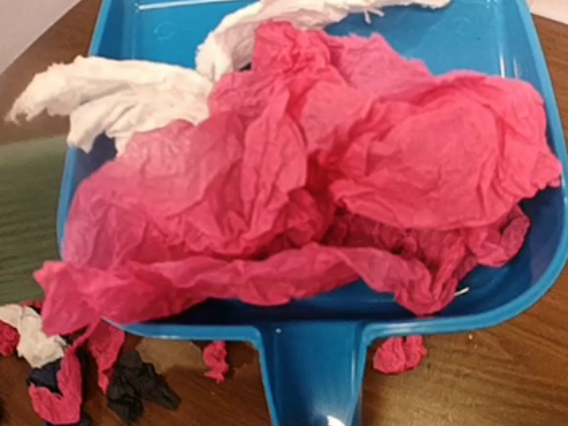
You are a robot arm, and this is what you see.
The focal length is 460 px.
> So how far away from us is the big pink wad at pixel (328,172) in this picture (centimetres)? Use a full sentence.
Seen from the camera, the big pink wad at pixel (328,172) lies at a depth of 8.3 cm.
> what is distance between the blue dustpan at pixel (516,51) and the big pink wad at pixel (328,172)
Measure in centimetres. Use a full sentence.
The distance of the blue dustpan at pixel (516,51) from the big pink wad at pixel (328,172) is about 6.9 cm.
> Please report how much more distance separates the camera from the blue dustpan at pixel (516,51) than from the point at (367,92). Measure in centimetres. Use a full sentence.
Compared with the point at (367,92), the blue dustpan at pixel (516,51) is farther from the lens by 2.1 cm.
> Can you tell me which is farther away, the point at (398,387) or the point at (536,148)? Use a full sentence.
Of the two, the point at (398,387) and the point at (536,148), the farther is the point at (398,387).
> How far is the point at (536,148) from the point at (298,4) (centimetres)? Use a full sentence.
The distance of the point at (536,148) from the point at (298,4) is about 6.1 cm.
